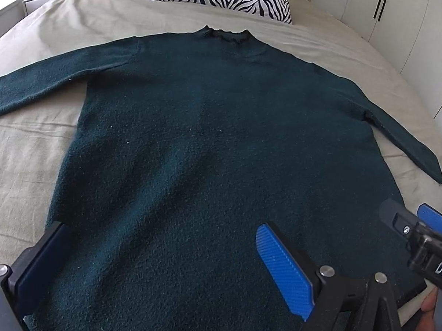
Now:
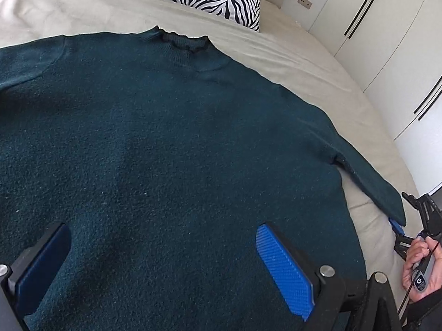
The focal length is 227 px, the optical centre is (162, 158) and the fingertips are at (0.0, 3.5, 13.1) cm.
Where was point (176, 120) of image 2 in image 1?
[234, 88]
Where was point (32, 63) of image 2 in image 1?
[116, 55]
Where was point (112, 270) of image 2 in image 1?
[203, 176]
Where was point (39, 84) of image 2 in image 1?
[128, 67]
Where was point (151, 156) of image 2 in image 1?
[221, 109]
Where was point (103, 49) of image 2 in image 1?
[170, 44]
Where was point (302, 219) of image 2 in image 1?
[339, 153]
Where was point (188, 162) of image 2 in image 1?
[248, 113]
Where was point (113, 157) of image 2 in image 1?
[195, 109]
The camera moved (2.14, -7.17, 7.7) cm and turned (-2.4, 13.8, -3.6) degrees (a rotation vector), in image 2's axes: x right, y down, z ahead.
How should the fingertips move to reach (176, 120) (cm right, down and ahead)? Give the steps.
In image 1: (234, 88)
Lens distortion: too large to triangulate
Depth ≈ 24.7 cm
Right of the camera = (x − centre x) × depth ÷ focal length = (176 − 162) × 24.7 ÷ 227 = 1.5 cm
Down from the camera = (y − centre y) × depth ÷ focal length = (120 − 158) × 24.7 ÷ 227 = -4.1 cm
Offset = (right, down, depth) − fingertips = (1.5, -4.1, 24.7) − (0.0, 3.5, 13.1) = (1.5, -7.6, 11.6) cm
If I closed now, would that point be between the fingertips? no
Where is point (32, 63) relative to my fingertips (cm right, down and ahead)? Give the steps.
In image 1: (116, 55)
Lens distortion: too large to triangulate
Depth ≈ 23.9 cm
Right of the camera ≈ -17.0 cm
Down from the camera ≈ -12.4 cm
Offset = (right, down, depth) − fingertips = (-17.0, -12.4, 23.9) − (0.0, 3.5, 13.1) = (-17.0, -15.9, 10.8) cm
If I closed now, would that point be between the fingertips? no
